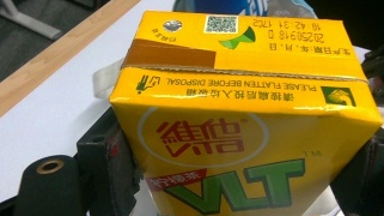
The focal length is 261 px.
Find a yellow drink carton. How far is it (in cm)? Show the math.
Pixel: (249, 141)
Opposite edges: (117, 119), (374, 132)
Size in pixels = √((374 − 117)² + (132 − 119)²) = 257 px
True size ≈ 6.7 cm
Depth = focal length × true size / size in pixels = 261 × 6.7 / 257 = 6.8 cm
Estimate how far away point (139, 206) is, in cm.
26.2
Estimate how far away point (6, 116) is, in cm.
32.8
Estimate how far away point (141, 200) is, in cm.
26.6
